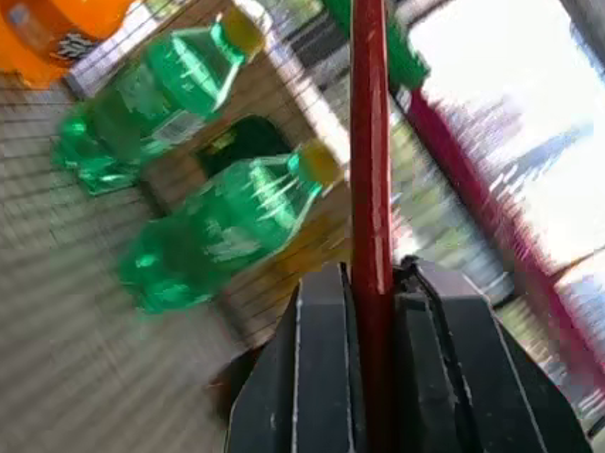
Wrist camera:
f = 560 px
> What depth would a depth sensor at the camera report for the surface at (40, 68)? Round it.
35 cm
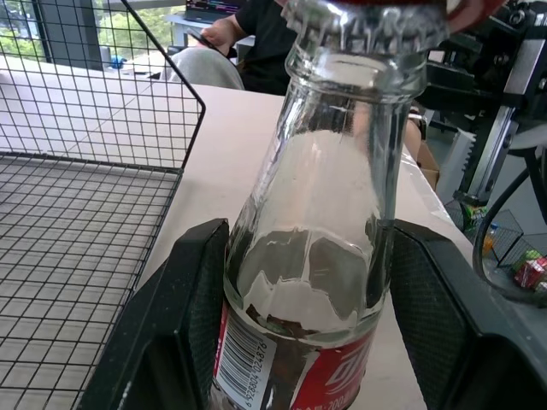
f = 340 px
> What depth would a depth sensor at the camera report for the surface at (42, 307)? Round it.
19 cm
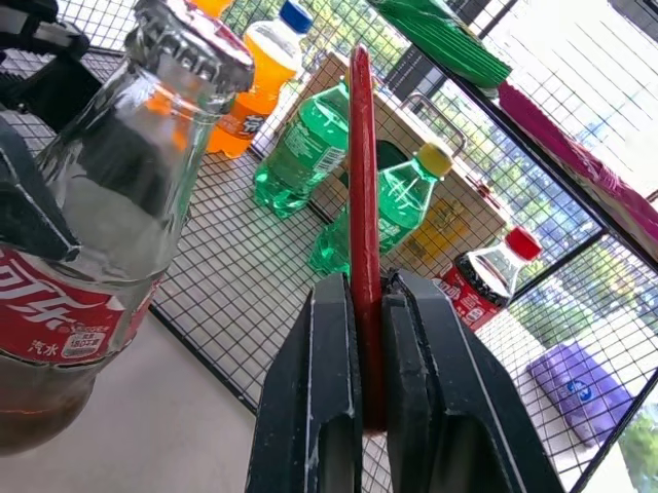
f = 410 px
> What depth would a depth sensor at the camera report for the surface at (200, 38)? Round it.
11 cm
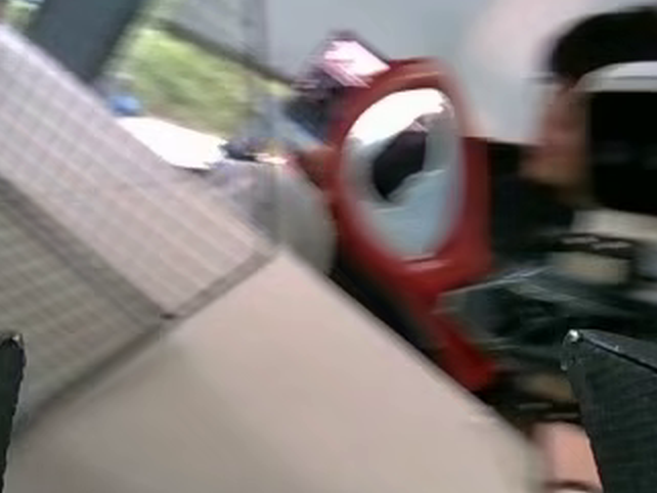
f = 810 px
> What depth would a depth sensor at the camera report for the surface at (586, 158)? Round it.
26 cm
